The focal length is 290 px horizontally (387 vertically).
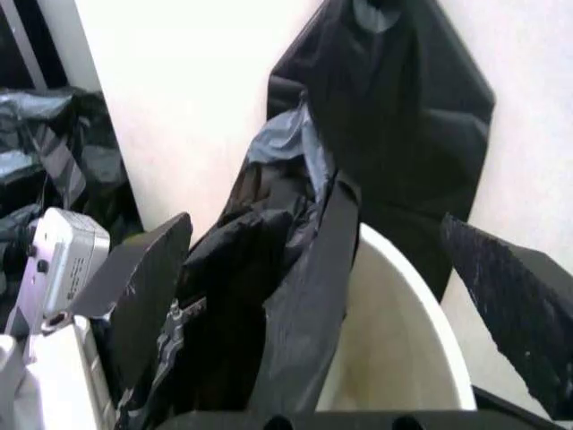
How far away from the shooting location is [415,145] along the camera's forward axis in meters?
0.381

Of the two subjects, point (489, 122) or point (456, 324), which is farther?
point (456, 324)

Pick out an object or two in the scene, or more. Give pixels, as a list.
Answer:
- bag (269,277)

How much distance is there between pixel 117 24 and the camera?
553 millimetres

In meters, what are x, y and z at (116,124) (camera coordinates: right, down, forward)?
(-0.392, -0.162, 0.688)

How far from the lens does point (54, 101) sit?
70.8 cm

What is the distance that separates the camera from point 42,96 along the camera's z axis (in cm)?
70.2

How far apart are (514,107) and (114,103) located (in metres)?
0.736

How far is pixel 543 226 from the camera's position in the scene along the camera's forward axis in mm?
372

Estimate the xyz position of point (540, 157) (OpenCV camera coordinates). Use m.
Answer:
(0.309, -0.052, 0.342)

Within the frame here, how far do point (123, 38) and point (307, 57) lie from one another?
38.9 cm

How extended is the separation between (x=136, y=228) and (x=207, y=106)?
428 mm

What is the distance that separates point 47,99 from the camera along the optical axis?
70.4 centimetres

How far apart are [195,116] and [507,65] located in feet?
1.597

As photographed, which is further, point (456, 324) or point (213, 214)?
point (213, 214)

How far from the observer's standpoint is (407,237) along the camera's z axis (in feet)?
1.439

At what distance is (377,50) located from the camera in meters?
0.355
